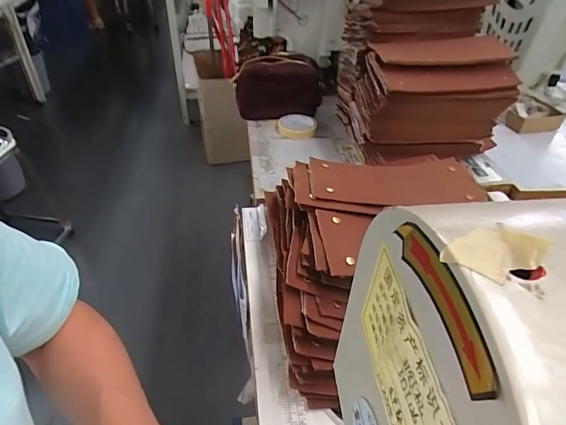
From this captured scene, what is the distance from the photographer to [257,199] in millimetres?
697

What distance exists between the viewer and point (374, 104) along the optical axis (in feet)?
2.253

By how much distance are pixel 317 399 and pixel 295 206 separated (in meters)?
0.246

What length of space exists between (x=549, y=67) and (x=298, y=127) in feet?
2.342

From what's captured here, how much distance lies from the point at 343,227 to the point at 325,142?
38.1cm

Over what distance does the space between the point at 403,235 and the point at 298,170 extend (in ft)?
1.594

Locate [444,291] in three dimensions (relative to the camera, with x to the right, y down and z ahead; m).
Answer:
(0.042, 0.020, 0.099)

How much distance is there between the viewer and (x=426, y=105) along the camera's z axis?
0.689 meters

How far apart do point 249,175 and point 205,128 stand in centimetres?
31.2

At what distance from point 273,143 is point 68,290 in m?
0.545

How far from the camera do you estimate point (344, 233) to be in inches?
19.60

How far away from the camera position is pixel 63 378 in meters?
0.362

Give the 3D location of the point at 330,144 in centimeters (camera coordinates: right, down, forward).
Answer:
(10.4, -15.0, 84.5)

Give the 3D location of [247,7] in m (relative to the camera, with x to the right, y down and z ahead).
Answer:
(-0.215, -1.235, 2.317)

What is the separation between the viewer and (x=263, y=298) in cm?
54.8

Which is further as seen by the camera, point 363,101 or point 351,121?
point 351,121

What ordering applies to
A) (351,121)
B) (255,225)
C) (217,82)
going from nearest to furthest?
(255,225) → (351,121) → (217,82)

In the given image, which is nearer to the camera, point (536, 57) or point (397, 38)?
point (397, 38)

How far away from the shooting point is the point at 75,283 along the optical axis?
0.384m

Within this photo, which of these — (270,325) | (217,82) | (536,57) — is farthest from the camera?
(217,82)

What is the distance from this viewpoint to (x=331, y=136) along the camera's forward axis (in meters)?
0.864

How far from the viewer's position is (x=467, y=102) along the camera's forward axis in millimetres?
691
